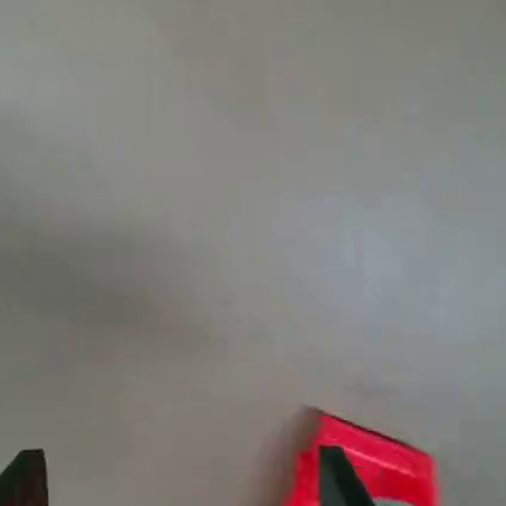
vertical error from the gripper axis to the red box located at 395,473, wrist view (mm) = down by 152
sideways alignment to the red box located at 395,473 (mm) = right by 182
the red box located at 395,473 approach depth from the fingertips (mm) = 264
